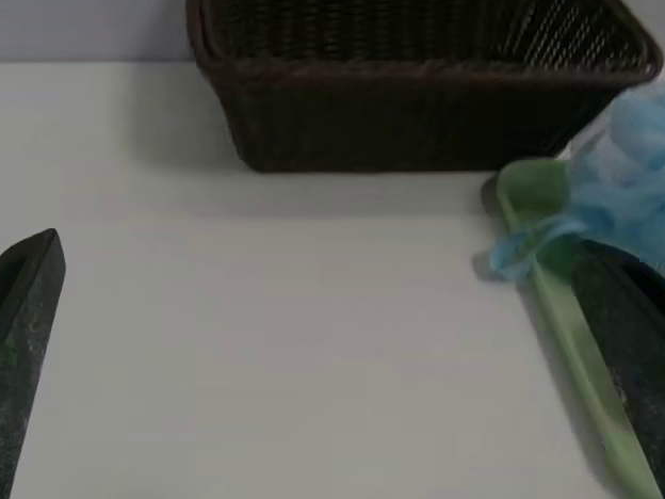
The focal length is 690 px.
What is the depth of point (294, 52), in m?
0.564
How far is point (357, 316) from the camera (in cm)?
39.7
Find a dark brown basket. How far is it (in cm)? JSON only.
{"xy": [432, 48], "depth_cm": 57.1}
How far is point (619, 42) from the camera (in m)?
0.450
